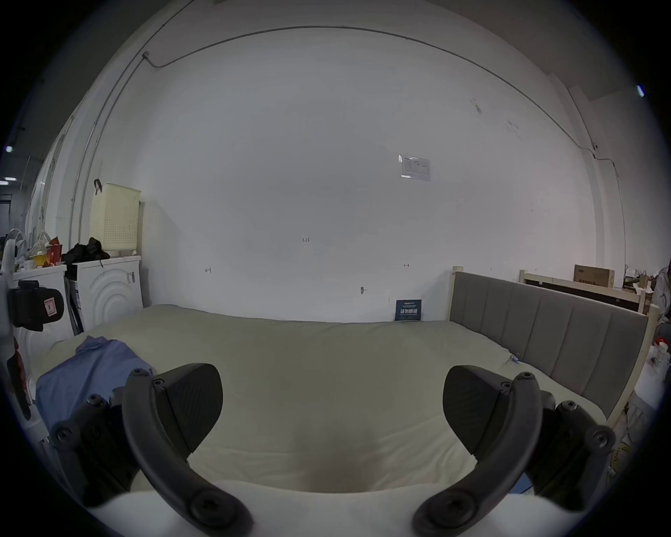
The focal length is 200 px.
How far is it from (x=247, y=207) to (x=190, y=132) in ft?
2.92

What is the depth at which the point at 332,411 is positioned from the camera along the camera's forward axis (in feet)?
1.39

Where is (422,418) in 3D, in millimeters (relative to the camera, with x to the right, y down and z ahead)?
(217, 374, 374)

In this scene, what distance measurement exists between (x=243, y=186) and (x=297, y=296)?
2.504 feet

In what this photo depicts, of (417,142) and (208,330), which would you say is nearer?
(208,330)

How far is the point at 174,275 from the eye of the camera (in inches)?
43.35

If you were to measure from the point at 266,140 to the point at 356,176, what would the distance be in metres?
0.64

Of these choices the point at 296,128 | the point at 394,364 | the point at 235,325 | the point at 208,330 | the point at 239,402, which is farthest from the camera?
the point at 296,128

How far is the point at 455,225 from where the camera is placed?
1.16 metres

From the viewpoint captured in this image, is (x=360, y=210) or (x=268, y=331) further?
(x=360, y=210)

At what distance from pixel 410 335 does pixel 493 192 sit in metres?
1.29

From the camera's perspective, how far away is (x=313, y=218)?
3.676 feet

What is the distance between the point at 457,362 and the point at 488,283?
1.458ft

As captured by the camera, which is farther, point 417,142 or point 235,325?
point 417,142

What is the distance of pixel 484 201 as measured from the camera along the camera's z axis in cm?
115.9

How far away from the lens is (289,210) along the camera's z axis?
1.11 metres

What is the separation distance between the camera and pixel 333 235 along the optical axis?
113.4cm

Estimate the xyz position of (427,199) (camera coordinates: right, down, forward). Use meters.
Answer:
(0.591, -0.446, 1.142)

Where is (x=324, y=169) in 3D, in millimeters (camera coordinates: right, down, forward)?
(-65, -600, 1098)

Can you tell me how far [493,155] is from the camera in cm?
112.9

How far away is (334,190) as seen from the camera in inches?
43.81

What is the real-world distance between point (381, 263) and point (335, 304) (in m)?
0.36

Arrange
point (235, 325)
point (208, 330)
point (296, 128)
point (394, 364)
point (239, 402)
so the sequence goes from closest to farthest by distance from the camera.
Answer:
point (239, 402)
point (394, 364)
point (208, 330)
point (235, 325)
point (296, 128)
